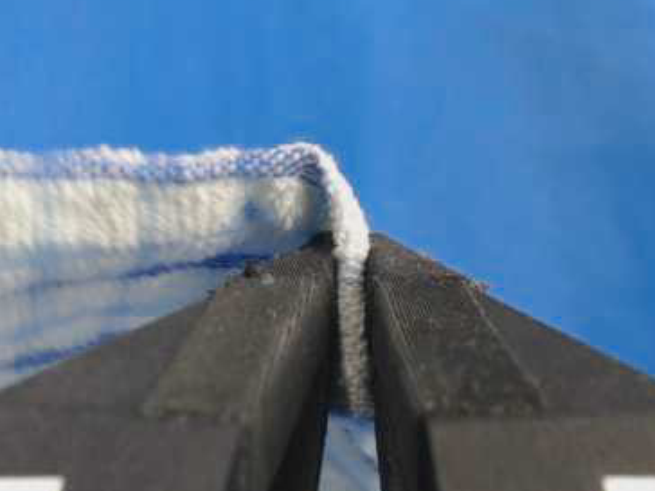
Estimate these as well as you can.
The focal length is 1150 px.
How far does the camera sit from the spot at (526, 387)? Tell me briefly.
Looks like 0.100 metres.

Of the spot at (506, 283) and the spot at (42, 412), which has the smaller depth? Tell me briefly.
It's the spot at (42, 412).

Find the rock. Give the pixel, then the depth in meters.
No rock in view, so I can't say.

